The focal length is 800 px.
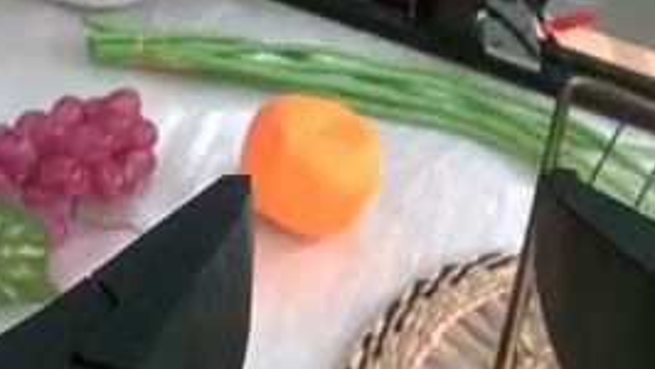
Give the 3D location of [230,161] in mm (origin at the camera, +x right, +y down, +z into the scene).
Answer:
(-55, -14, 460)

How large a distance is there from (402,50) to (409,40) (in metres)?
0.01

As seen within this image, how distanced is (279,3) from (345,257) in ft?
0.90

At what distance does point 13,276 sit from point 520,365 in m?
0.23

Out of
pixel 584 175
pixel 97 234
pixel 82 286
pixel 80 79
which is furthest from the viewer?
pixel 584 175

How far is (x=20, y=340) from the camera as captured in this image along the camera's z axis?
66 mm

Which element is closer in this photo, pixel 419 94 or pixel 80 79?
pixel 80 79

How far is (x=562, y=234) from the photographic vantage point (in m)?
0.10

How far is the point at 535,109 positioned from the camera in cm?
60.2

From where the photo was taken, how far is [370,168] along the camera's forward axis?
41.5 cm

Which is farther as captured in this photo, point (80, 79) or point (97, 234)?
point (80, 79)

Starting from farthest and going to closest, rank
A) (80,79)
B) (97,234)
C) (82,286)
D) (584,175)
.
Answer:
1. (584,175)
2. (80,79)
3. (97,234)
4. (82,286)

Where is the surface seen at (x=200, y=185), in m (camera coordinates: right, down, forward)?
(-0.068, -0.001, 0.437)

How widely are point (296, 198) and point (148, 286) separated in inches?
12.86

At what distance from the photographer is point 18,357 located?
2.49 inches

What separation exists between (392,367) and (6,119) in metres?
0.24

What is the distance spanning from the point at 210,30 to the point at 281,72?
0.07m

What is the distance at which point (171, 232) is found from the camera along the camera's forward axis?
88 mm

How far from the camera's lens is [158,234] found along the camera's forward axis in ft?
0.28

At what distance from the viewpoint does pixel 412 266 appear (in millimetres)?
436

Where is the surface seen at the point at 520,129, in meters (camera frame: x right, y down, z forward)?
(0.137, -0.040, 0.570)

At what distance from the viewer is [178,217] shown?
0.09 metres

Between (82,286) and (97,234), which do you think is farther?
(97,234)
